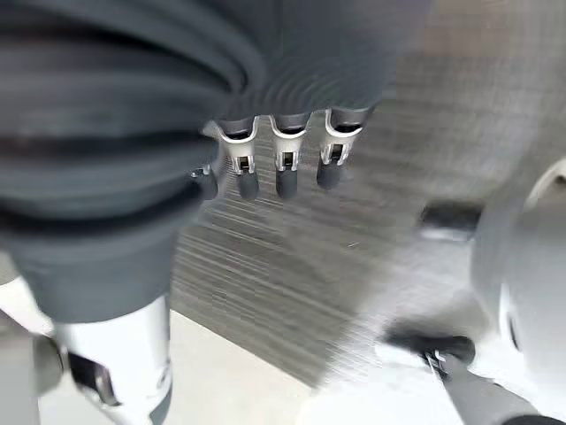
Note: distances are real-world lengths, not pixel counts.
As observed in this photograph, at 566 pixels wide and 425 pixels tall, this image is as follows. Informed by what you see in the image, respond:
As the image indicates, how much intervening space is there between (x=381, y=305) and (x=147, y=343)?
640 mm

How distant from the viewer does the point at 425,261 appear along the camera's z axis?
54.9cm

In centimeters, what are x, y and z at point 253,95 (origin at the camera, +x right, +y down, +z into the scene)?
(-0.4, -3.6, 7.6)

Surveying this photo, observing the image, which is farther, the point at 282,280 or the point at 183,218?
the point at 282,280

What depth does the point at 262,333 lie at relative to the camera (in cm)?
80.6

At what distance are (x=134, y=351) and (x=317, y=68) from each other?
0.273 ft

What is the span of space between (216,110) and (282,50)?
0.020m

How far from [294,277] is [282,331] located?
0.189m

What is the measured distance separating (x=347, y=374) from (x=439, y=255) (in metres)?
0.411

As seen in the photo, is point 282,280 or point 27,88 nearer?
point 27,88

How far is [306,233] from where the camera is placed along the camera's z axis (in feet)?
2.052

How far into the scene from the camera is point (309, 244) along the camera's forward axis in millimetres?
635

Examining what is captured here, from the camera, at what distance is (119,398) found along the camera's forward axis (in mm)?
68

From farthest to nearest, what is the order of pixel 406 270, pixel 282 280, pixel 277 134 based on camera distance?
pixel 282 280 → pixel 406 270 → pixel 277 134

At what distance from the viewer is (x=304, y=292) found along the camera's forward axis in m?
0.691

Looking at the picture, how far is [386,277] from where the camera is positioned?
0.593 m

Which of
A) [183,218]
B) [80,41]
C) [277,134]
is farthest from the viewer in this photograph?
[277,134]

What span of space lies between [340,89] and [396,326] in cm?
66.0

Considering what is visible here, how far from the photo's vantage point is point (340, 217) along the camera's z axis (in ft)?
1.904

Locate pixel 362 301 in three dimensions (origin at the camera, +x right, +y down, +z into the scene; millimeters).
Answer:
(213, 173, 637)

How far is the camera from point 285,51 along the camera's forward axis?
0.209ft

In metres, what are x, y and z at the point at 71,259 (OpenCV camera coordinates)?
(-0.033, 0.006, 0.047)

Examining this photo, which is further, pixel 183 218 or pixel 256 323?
pixel 256 323
